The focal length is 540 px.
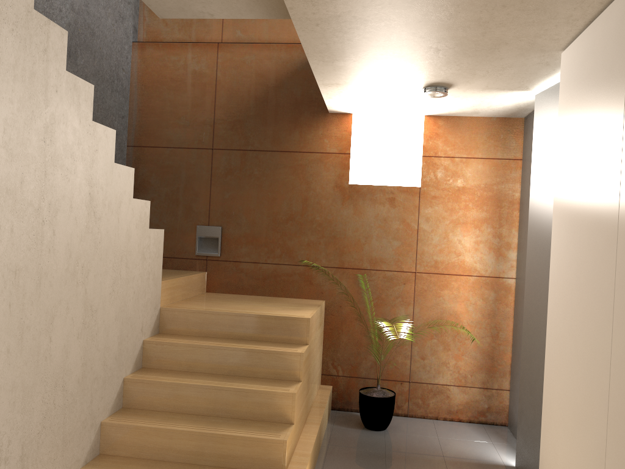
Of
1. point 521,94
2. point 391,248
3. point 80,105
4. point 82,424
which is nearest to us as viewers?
point 80,105

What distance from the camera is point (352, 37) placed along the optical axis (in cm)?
283

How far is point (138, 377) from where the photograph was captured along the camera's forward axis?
3287 millimetres

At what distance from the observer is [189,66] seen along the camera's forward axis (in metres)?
4.77

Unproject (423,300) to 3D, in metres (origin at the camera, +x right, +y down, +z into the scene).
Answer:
(0.92, 0.55, 4.51)

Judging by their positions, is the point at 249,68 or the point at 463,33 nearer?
the point at 463,33

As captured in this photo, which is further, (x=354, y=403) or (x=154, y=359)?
(x=354, y=403)

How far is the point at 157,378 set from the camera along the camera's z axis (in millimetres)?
3281

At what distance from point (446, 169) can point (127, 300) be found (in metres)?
2.71

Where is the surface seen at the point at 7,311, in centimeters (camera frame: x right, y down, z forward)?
(-124, 31, 219)

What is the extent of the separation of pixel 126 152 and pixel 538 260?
11.5 feet

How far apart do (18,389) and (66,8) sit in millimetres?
2772

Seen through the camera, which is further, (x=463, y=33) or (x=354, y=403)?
(x=354, y=403)

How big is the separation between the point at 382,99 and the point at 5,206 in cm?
276

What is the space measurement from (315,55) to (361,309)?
2.24 meters

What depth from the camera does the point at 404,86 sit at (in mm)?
3691

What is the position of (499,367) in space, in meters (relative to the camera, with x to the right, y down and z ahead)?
(1.53, 1.09, 4.44)

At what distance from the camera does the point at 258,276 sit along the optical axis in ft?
15.4

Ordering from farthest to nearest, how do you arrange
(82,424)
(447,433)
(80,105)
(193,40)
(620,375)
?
(193,40)
(447,433)
(82,424)
(80,105)
(620,375)

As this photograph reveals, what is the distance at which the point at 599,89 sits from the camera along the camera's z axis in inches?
91.3

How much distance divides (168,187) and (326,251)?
151cm

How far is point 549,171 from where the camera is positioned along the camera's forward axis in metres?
3.38

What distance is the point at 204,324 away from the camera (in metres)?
3.71
